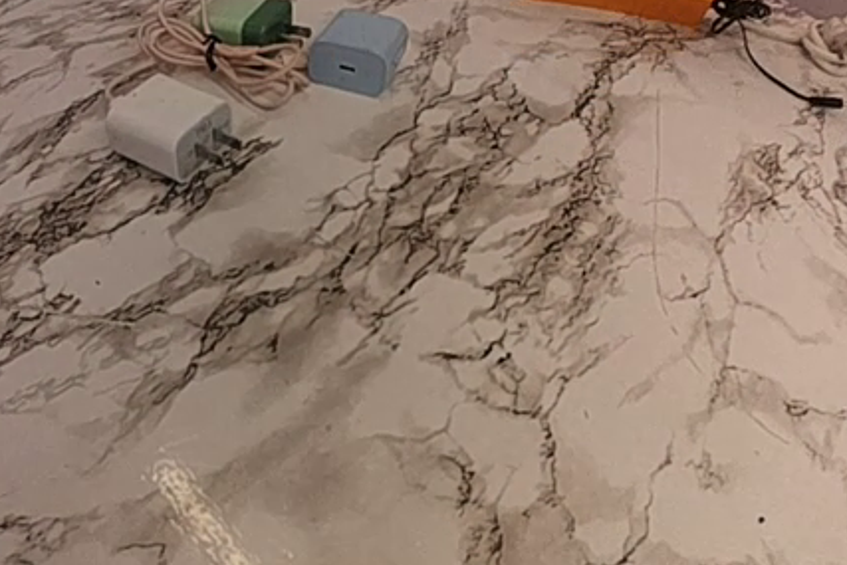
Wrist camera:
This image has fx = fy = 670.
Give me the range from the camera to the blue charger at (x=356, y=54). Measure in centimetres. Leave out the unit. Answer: 32.5
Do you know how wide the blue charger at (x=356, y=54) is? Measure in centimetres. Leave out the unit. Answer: 4.5
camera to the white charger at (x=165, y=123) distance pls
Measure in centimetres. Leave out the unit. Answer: 27.3
